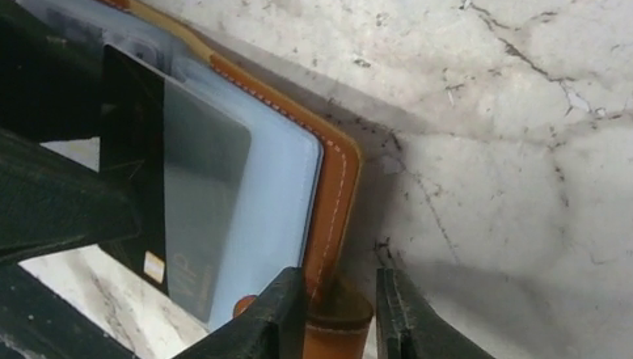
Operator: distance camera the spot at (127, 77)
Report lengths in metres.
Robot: Somewhere near 0.17 m.
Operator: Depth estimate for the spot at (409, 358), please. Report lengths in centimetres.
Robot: Approximately 9 cm.
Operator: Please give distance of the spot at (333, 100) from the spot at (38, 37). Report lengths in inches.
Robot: I get 3 in.
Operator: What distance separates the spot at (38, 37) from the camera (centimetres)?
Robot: Around 17 cm.
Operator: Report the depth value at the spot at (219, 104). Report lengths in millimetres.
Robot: I'd say 161 mm.
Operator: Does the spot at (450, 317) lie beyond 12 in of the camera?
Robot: no
